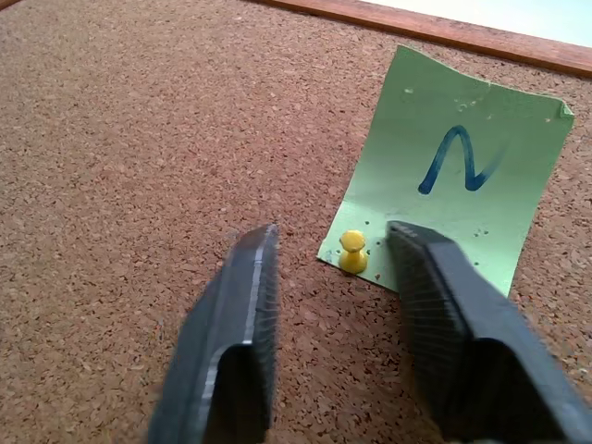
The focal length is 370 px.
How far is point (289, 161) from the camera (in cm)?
12.6
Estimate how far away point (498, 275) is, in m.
0.097
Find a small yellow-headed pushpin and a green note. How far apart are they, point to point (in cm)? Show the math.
Small yellow-headed pushpin: pixel (352, 259), depth: about 9.8 cm
Green note: pixel (461, 150), depth: about 10.6 cm
Difference across the image: about 4.5 cm
Depth difference = 10.6 - 9.8 = 0.8 cm
Straight-line distance = sqrt(difference across the image^2 + depth difference^2) = sqrt(4.5^2 + 0.8^2) = 4.6 cm
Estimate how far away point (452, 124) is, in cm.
10.5
